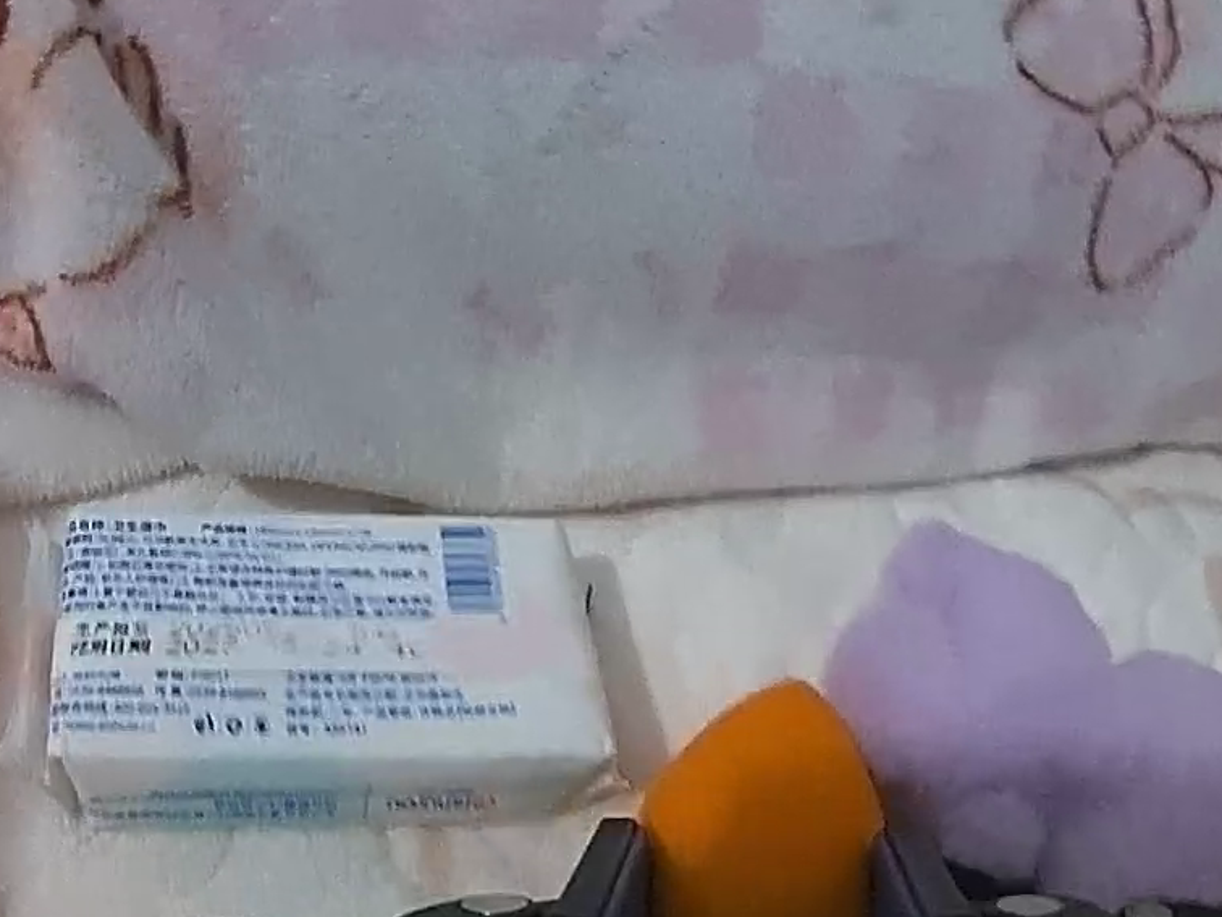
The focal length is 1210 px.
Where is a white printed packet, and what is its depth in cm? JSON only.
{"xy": [317, 693], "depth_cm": 15.4}
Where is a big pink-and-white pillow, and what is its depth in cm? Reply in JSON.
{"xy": [657, 62], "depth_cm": 17.1}
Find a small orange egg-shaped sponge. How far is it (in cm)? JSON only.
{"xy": [762, 854], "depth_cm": 14.7}
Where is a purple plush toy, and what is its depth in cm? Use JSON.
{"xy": [1061, 725], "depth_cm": 17.4}
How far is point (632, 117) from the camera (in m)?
0.174
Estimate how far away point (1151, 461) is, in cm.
27.6
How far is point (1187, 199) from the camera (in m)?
0.217
